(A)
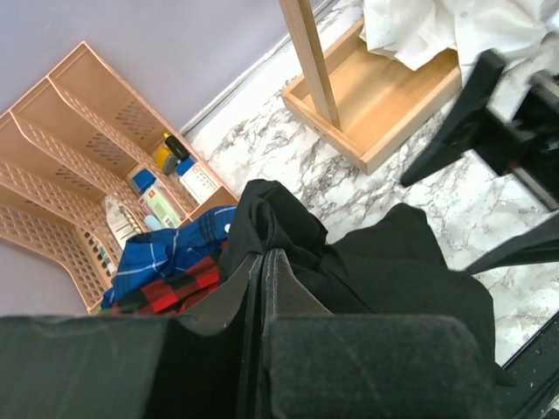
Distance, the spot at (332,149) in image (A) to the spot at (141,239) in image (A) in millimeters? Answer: 383
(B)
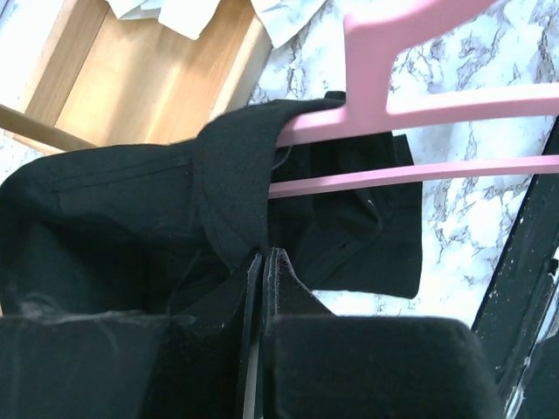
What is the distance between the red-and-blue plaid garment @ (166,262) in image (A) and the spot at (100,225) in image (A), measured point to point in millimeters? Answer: 319
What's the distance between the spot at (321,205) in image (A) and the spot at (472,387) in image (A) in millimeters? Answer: 607
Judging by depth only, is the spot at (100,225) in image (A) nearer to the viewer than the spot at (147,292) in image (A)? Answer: no
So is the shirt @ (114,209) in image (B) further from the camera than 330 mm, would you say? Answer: no
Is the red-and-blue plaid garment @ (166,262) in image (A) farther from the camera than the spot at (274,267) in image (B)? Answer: yes
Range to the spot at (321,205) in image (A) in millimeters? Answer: 633
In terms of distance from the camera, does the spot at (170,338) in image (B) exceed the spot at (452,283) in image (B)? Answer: no
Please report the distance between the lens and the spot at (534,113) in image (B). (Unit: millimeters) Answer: 145
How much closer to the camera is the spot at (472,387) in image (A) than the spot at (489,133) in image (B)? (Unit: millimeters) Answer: 368
